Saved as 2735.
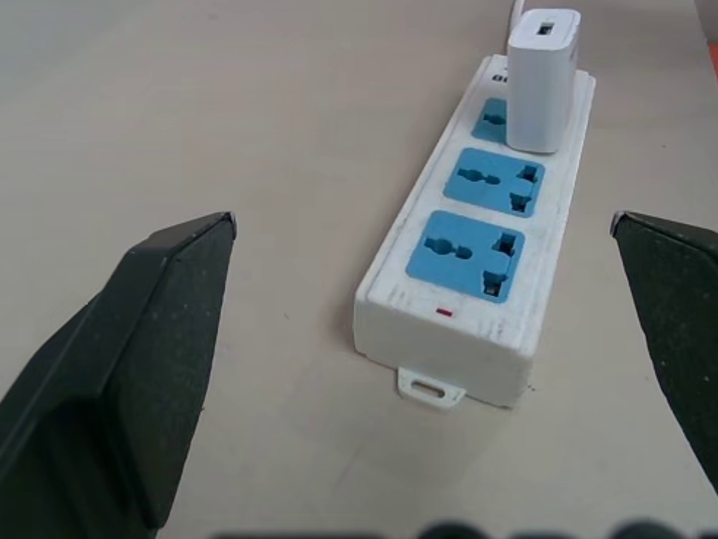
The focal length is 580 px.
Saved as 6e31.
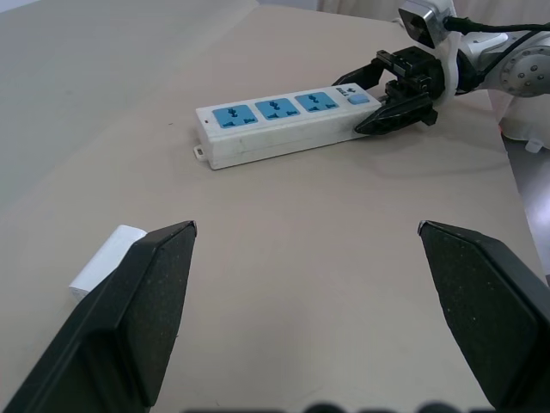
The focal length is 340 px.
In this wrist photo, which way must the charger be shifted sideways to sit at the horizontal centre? right
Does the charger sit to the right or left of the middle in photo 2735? right
